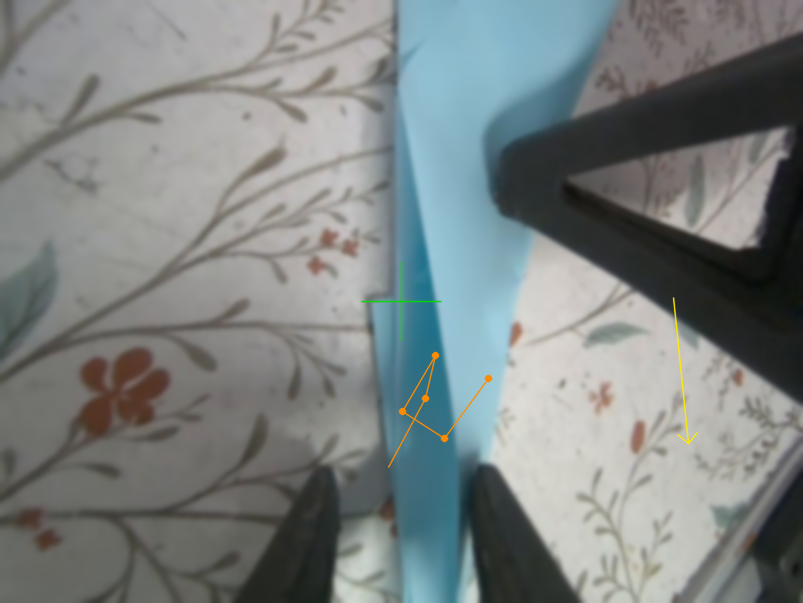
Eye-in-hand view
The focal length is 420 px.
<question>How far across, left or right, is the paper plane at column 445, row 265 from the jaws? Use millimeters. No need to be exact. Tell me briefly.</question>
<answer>I'd say 11 millimetres to the right.</answer>
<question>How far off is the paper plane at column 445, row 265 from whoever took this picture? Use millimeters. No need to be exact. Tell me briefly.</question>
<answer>It's roughly 105 millimetres from the lens.</answer>
